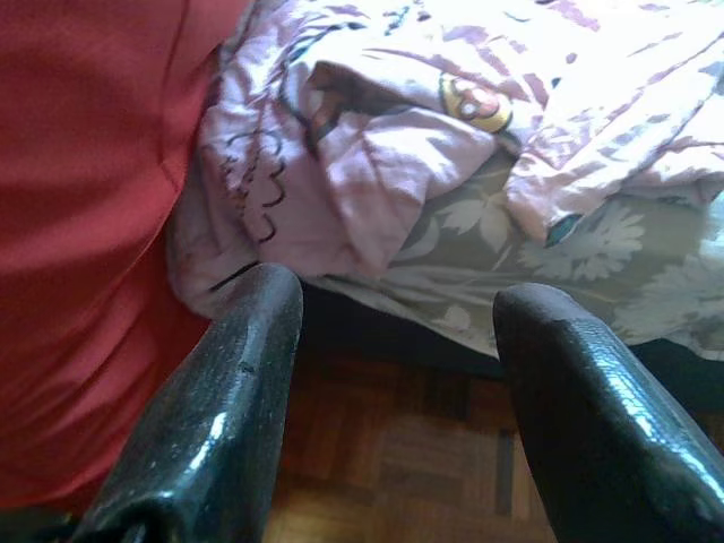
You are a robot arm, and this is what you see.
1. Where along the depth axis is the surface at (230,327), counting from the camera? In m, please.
0.070 m
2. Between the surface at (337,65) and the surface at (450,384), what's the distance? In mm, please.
554 mm
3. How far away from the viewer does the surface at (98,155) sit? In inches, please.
11.2 in
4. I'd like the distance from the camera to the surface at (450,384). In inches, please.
30.4 in
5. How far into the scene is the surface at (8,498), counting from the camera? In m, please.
0.404 m
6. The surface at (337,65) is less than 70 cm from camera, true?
Yes
